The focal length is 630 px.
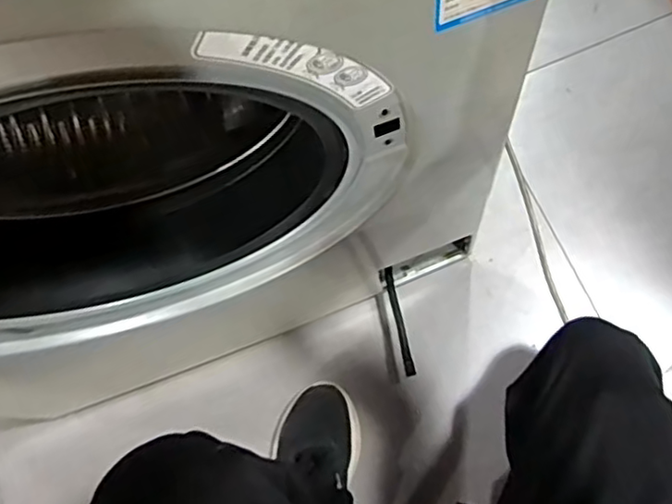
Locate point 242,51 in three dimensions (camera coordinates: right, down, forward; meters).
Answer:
(-0.042, -0.096, 0.309)

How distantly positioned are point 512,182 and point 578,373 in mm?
359

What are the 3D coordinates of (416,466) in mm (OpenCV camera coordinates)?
(107, 270, 808)

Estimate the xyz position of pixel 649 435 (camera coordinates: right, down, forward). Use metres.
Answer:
(0.285, 0.166, 0.545)

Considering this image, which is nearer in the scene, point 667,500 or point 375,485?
point 667,500

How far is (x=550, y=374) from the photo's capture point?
0.637 m

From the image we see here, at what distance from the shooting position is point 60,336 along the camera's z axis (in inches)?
23.34

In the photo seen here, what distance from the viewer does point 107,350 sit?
893 millimetres

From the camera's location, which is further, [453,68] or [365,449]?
[365,449]

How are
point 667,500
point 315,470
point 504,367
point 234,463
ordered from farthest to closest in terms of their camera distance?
1. point 504,367
2. point 315,470
3. point 667,500
4. point 234,463

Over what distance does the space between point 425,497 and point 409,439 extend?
0.071 meters

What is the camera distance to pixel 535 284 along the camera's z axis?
0.842 metres

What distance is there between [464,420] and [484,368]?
71 mm

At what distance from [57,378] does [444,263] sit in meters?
0.517

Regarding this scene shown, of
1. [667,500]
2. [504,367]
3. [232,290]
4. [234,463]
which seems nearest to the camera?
[234,463]

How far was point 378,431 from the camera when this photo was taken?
826 mm

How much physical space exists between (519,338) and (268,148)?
0.425 m

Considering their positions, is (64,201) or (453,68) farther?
(64,201)

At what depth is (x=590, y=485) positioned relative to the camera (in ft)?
1.705

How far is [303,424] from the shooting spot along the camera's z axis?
0.799 metres

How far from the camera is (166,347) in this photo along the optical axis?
0.893m

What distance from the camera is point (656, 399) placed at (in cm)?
57.0

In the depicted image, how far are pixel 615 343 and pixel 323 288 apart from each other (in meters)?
0.400
